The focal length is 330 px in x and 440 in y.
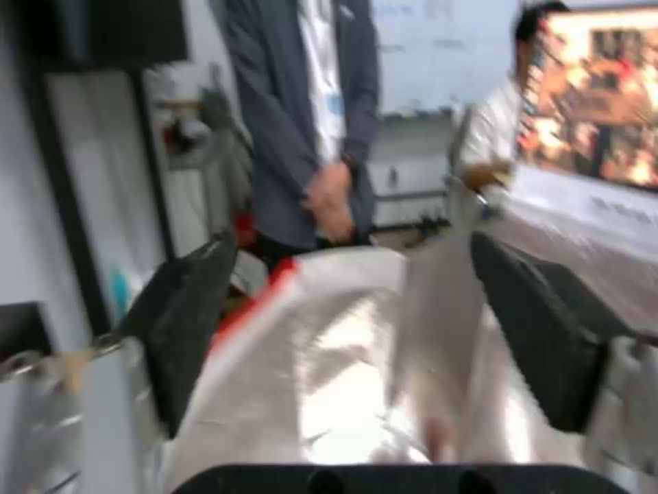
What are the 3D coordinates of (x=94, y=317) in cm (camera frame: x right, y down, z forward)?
(-58.4, 13.7, 81.5)

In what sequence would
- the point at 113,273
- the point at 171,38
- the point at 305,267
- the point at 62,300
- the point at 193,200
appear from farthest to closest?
1. the point at 193,200
2. the point at 171,38
3. the point at 113,273
4. the point at 62,300
5. the point at 305,267

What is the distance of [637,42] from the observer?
91.3 centimetres

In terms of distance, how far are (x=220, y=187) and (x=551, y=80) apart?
1.731 m

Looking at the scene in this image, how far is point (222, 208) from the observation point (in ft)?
6.950

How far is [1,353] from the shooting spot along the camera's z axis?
21.67 inches

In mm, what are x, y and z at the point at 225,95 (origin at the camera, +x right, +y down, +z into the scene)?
(-769, -813, 2429)

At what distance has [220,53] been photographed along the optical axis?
238.7 centimetres

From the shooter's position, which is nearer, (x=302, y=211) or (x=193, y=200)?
(x=302, y=211)

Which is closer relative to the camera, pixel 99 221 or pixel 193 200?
pixel 99 221

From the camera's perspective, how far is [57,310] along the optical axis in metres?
0.797

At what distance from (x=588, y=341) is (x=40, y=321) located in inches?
33.25

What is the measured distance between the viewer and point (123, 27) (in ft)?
2.747

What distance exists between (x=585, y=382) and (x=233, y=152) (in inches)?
103.34

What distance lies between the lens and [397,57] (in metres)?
2.519

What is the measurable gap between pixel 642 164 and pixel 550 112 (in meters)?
0.263

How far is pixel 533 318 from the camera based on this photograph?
0.095m

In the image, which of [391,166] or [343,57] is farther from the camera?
[391,166]

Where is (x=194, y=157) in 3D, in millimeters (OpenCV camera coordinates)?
(-702, -333, 1714)

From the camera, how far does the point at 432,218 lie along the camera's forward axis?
300.5cm

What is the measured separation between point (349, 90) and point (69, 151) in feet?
2.417

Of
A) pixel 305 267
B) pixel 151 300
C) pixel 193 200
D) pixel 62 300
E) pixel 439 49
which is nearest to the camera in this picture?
pixel 151 300

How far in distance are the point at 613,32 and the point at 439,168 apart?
194.8cm
